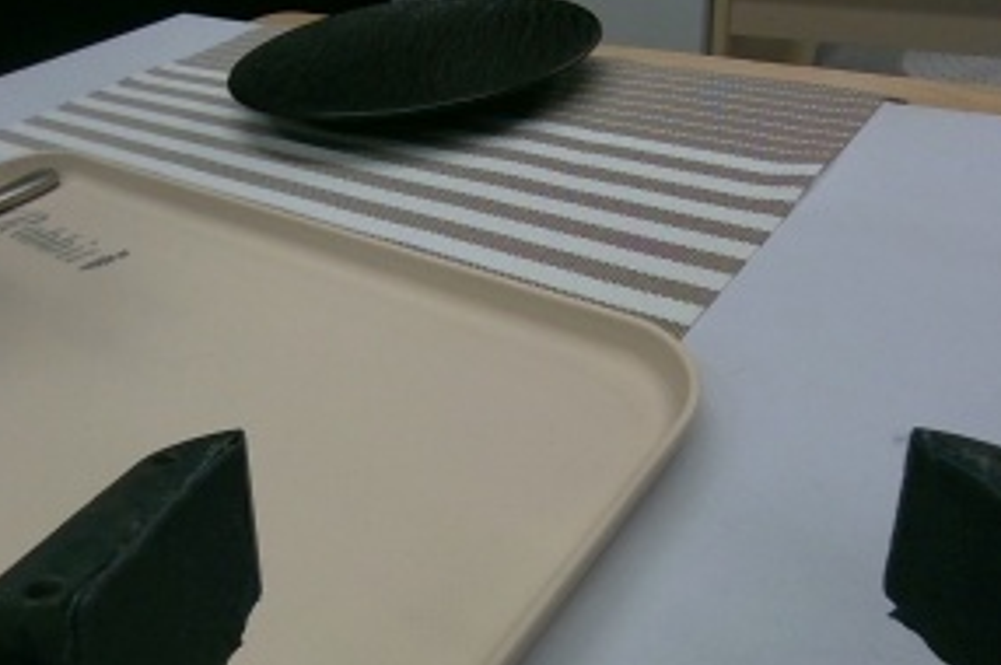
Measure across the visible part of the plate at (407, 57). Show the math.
Real size: about 20.3 cm
Edges: (231, 73), (597, 43)
Apparent size = sqrt((597 - 231)^2 + (73 - 43)^2) = 367 px
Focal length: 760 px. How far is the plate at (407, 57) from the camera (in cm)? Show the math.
Distance from the camera = focal length * real size / apparent size = 760 * 20.3 / 367 = 42.0 cm
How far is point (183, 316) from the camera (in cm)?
27.4
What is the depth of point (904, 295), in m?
0.244
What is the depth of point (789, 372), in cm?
22.2
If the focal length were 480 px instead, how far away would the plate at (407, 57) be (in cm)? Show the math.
Distance from the camera = focal length * real size / apparent size = 480 * 20.3 / 367 = 26.6 cm
